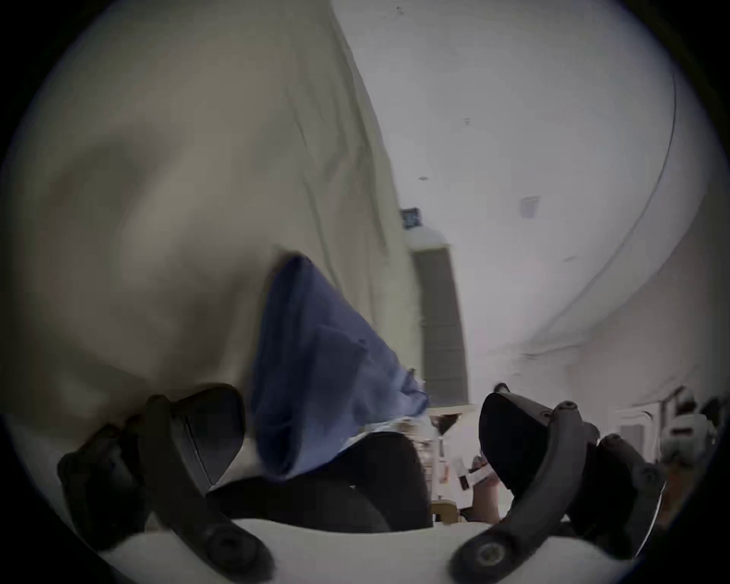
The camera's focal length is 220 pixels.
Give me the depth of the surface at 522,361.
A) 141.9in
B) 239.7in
A) 141.9in
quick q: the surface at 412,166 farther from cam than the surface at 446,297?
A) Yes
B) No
B) No
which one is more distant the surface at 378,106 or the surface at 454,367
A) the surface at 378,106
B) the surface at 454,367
B) the surface at 454,367
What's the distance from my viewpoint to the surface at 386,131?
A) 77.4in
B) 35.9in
B) 35.9in
